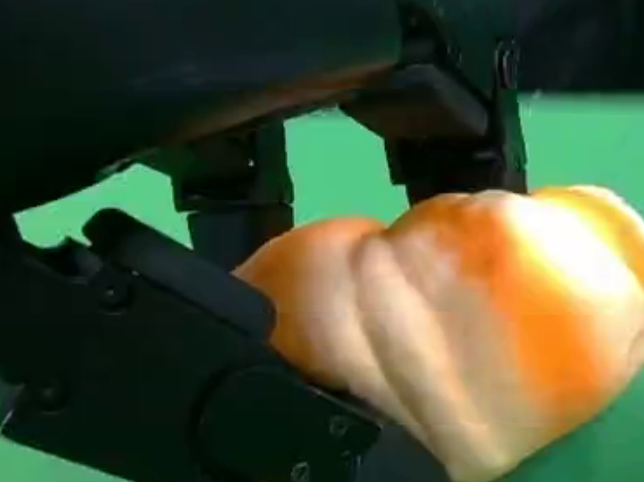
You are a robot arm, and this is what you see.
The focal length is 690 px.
Query: Estimate, in the real 3D scene, the distance from the point at [547, 37] to the point at [632, 169].
Result: Around 38.6 centimeters, point to point.
Query: Let me know the depth of the point at [448, 441].
Result: Depth: 11.5 centimeters.
Query: depth check: the point at [550, 89] vs the point at [632, 169], which is farther
Result: The farther one is the point at [550, 89].
Query: Give me the range from the camera to the point at [559, 455].
Result: Around 15.8 centimeters.
Query: does the camera sit more than 20 centimeters from the point at [493, 343]
Yes or no?
Result: no
Query: How much distance separates the camera from the point at [547, 37]?
Result: That's 64.4 centimeters.
Query: Could you estimate how far the point at [460, 355] is from the camera?
Result: About 11.6 centimeters.
